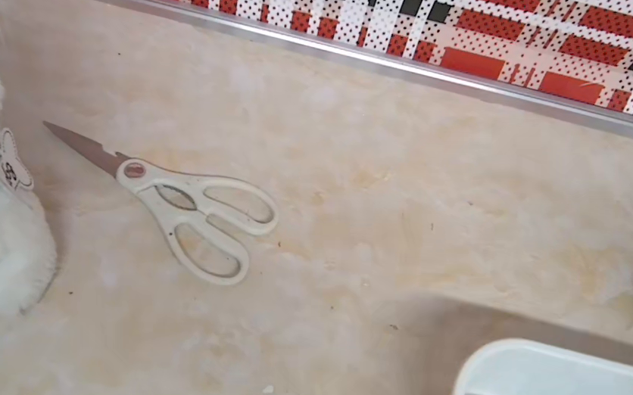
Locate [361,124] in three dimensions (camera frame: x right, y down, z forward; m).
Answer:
(0.039, -0.061, 0.472)

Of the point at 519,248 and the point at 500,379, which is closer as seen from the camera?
the point at 500,379

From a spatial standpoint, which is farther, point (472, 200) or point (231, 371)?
point (472, 200)

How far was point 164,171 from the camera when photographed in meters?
0.385

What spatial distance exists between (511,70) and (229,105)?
12.98 inches

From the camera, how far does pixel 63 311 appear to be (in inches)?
12.36

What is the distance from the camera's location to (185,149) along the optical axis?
0.410 m

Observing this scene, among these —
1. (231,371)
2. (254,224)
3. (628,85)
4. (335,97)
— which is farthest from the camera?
(628,85)

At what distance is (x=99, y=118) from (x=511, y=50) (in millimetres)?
430

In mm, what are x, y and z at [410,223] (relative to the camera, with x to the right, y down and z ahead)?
(74, 20, 418)

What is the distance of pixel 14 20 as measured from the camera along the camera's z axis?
449 millimetres

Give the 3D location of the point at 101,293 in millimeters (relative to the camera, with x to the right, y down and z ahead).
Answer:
(-142, 60, 326)

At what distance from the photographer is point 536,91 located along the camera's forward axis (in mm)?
577

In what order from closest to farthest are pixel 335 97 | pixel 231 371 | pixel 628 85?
pixel 231 371 → pixel 335 97 → pixel 628 85

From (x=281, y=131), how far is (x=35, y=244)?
0.715 feet

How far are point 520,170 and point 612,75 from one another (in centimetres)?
20.1

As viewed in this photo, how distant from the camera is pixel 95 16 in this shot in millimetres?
476

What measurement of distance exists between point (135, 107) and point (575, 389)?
0.377 m

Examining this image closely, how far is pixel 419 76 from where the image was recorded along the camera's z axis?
52.9cm

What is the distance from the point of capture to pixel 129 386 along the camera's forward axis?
0.298m

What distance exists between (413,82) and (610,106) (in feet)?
0.812

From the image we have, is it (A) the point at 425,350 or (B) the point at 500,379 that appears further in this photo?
(A) the point at 425,350

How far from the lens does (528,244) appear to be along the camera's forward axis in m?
0.433
